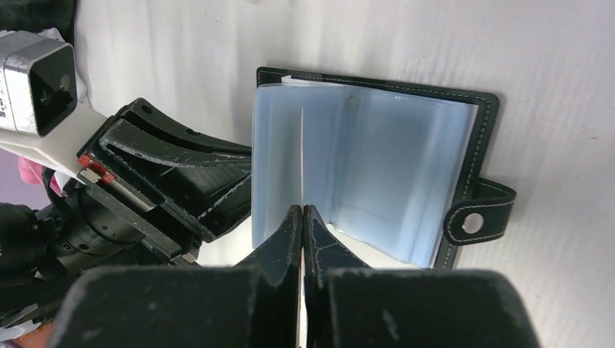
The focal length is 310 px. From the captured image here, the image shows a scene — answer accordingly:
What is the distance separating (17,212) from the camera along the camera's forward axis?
19.5cm

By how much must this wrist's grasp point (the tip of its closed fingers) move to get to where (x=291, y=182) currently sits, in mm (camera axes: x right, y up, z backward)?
(-6, 13, -31)

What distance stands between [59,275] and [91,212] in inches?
2.33

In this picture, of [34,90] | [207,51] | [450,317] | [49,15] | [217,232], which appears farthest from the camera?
[49,15]

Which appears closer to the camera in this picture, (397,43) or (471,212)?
(471,212)

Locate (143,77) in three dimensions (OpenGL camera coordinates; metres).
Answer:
(-0.190, 0.114, -0.366)

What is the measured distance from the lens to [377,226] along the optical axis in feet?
0.674

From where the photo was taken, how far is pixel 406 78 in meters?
0.171

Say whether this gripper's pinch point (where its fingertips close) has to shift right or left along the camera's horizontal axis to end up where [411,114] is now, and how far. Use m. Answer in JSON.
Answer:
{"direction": "right", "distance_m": 0.060}

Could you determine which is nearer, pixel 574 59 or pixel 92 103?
pixel 574 59

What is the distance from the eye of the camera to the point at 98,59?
441 mm

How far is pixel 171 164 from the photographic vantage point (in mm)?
184

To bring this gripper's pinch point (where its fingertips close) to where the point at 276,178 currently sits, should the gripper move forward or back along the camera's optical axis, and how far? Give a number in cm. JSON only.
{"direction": "forward", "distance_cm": 2.7}

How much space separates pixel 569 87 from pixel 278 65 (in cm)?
16.9

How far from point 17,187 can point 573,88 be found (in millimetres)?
838

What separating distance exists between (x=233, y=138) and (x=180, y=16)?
127 mm

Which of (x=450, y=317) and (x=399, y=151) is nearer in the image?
(x=450, y=317)

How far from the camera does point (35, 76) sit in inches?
6.05

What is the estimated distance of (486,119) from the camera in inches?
5.83

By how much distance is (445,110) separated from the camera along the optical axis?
0.161 meters

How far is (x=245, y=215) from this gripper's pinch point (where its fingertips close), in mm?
82

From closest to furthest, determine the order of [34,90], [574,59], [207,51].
[574,59], [34,90], [207,51]

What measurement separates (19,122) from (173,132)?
75mm

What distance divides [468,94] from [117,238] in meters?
0.233

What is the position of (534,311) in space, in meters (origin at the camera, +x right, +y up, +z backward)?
(0.115, -0.069, -0.156)

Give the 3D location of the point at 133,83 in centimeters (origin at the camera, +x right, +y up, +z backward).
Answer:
(-21.4, 11.4, -38.8)

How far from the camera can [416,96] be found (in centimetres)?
16.9
